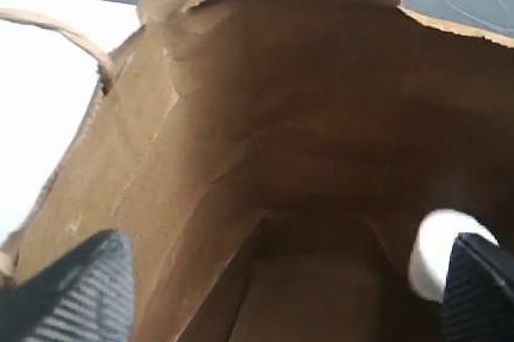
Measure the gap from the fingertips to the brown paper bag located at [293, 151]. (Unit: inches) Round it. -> 7 inches
